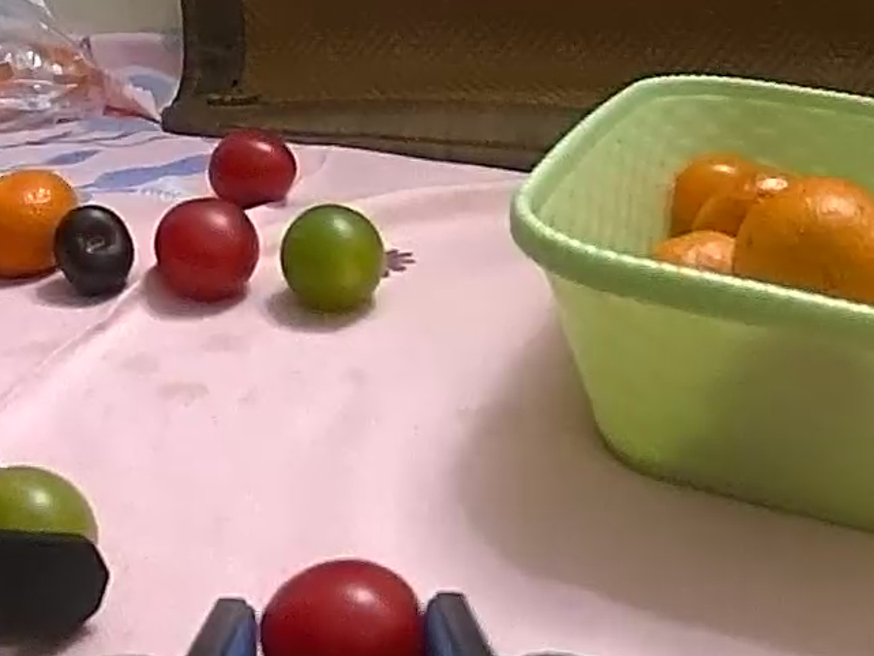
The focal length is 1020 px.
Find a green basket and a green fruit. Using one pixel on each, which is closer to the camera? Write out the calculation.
Green basket: at (776, 397), depth ≈ 17.4 cm
Green fruit: at (329, 248), depth ≈ 27.5 cm
Compare the depths: 17.4 < 27.5
Closer: green basket
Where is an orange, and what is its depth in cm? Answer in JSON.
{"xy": [11, 218], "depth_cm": 30.7}
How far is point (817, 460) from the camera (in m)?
0.179
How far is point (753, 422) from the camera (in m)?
0.181
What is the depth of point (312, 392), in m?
0.246
